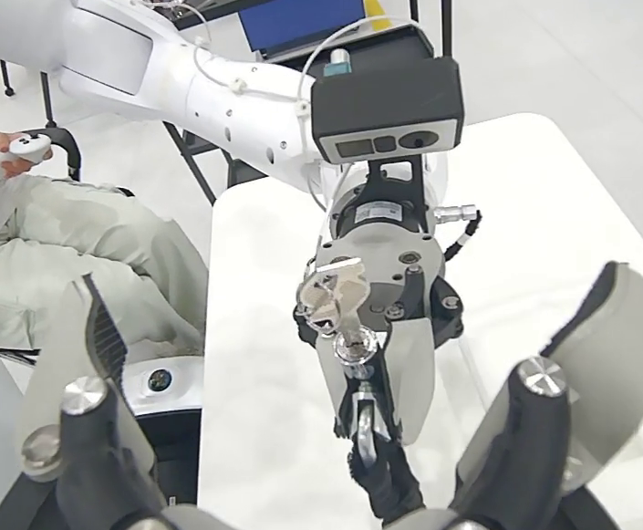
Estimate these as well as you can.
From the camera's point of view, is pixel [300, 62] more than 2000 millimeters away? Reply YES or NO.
NO.

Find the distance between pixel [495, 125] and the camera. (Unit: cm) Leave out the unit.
69.6

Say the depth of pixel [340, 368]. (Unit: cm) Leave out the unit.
19.1

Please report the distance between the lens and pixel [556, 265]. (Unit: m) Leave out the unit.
0.533

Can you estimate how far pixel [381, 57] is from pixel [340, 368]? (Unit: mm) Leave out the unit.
1213

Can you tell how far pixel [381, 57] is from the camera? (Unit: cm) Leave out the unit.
121.0

